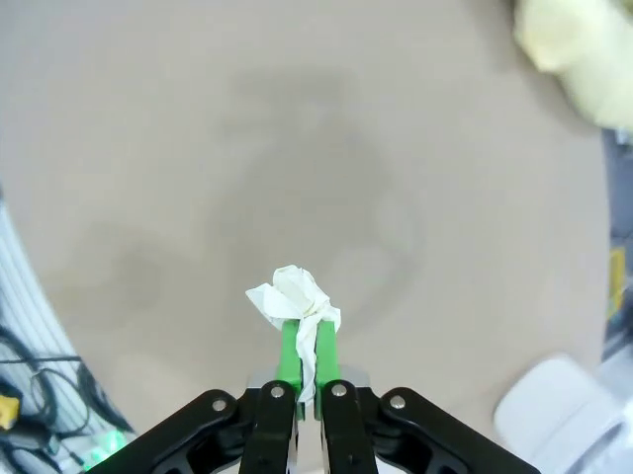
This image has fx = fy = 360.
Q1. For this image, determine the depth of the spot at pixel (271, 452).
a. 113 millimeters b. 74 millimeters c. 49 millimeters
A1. b.

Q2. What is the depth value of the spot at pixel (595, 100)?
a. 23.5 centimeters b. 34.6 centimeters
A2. a.

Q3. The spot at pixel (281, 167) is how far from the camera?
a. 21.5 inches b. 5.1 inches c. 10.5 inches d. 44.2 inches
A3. c.

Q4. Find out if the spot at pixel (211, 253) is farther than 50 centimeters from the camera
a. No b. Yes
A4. a.

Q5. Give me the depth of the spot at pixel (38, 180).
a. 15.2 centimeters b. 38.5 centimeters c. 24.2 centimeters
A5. c.

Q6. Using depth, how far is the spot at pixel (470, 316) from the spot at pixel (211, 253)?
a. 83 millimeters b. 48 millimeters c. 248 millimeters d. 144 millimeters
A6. c.

